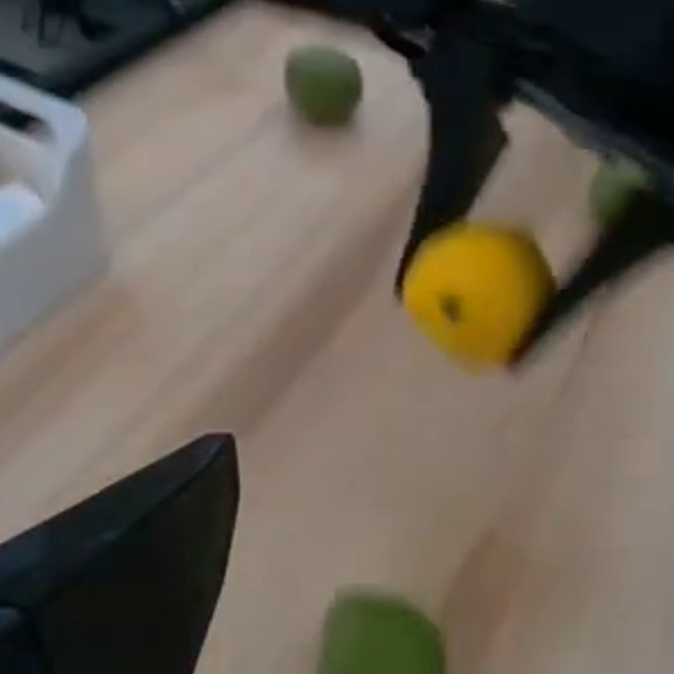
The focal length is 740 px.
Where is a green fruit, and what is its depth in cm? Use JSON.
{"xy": [385, 659], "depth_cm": 23.0}
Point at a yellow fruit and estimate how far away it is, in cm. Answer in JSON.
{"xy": [480, 274], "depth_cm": 24.9}
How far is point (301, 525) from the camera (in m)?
0.302
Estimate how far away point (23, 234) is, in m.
0.331
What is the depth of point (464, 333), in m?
0.258
